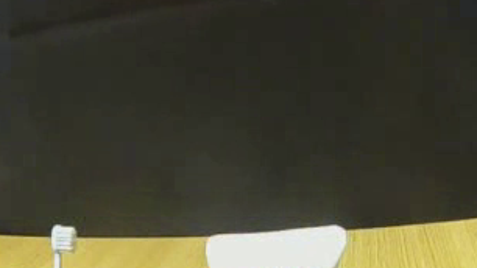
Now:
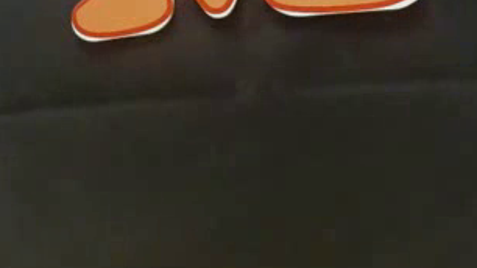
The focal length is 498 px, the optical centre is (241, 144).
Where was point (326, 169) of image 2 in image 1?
[356, 68]
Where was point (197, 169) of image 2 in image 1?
[224, 75]
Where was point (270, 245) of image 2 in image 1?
[303, 148]
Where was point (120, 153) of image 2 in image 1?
[143, 65]
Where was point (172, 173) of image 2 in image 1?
[198, 81]
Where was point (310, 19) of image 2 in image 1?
out of view
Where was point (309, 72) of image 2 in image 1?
out of view
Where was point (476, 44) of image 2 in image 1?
out of view
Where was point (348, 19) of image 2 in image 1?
out of view
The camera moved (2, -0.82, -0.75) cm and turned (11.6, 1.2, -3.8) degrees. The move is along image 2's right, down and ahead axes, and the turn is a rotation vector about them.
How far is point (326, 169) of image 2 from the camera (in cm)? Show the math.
Match in image 1: (356, 68)
Lens distortion: too large to triangulate
Depth ~ 49.7 cm
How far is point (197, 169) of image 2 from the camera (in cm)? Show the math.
Match in image 1: (224, 75)
Lens distortion: too large to triangulate
Depth ~ 53.4 cm
